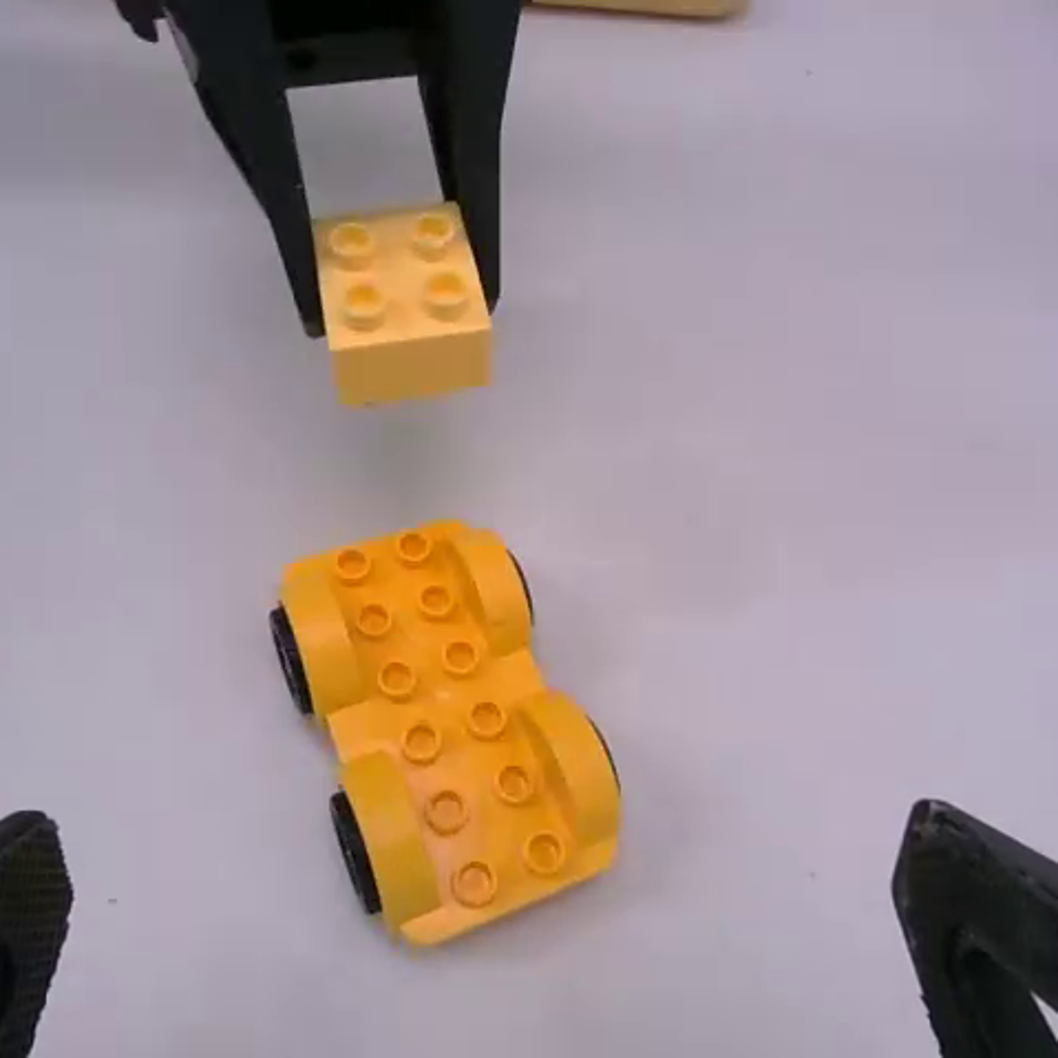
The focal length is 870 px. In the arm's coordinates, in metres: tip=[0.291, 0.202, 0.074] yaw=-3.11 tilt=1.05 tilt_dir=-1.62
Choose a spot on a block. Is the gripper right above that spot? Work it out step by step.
Block: at (405, 308)
Going straight down, the gripper lands at: (414, 984)
Gap right in the image ~ -0.012 m
Gap up in the image ~ 0.110 m
Image right, in the arm's axes = (cos(yaw), sin(yaw)) = (cos(-3.11), sin(-3.11)) = (-1.000, -0.032)
Image up, in the arm's axes = (-sin(yaw), cos(yaw)) = (0.032, -1.000)
Move = gap right * image right + gap up * image up = -0.012 * (-1.000, -0.032) + 0.110 * (0.032, -1.000) = (0.016, -0.110) m
New position = tip + move = (0.291, 0.202) + (0.016, -0.110) = (0.307, 0.092) m
Distance to move = sqrt(0.016**2 + (-0.110)**2) = 0.111 m
Lined up (within 0.02 m)? 0.111 >= 0.02, so no
